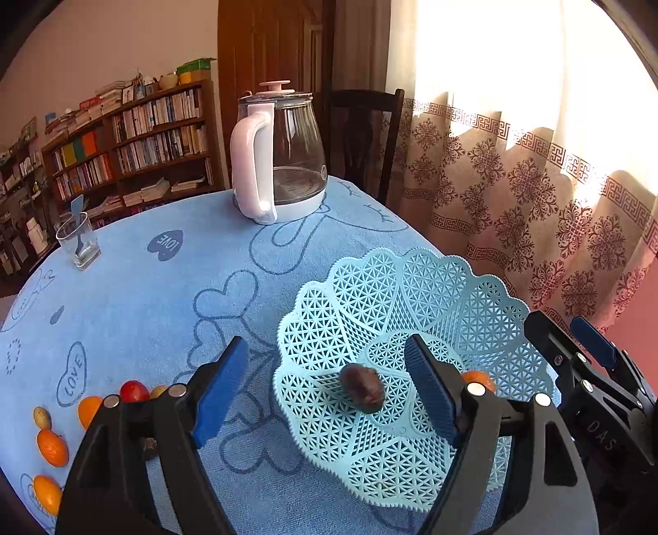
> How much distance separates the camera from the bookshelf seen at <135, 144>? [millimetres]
1263 millimetres
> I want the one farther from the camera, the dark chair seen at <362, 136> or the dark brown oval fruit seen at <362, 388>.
the dark chair
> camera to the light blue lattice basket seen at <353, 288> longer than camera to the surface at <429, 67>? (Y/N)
N
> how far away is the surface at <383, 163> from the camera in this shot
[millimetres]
1056 millimetres
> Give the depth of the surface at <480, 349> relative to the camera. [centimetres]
19.7 centimetres
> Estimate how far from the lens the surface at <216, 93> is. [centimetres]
135.2 centimetres
